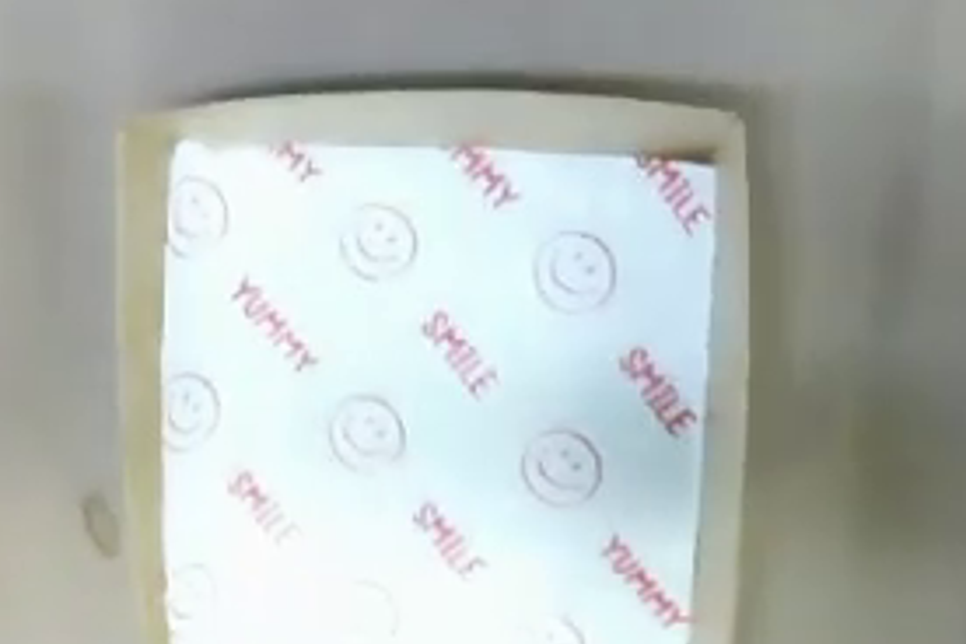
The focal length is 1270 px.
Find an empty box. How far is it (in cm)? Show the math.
Pixel: (421, 425)
Edge pixels: (127, 442), (743, 442)
Size in pixels = 743 − 127 = 616 px
True size ≈ 14.0 cm
Depth = focal length × true size ÷ size in pixels = 1270 × 14.0 ÷ 616 = 28.9 cm
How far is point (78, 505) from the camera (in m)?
0.31
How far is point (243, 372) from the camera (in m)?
0.29
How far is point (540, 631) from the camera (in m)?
0.29
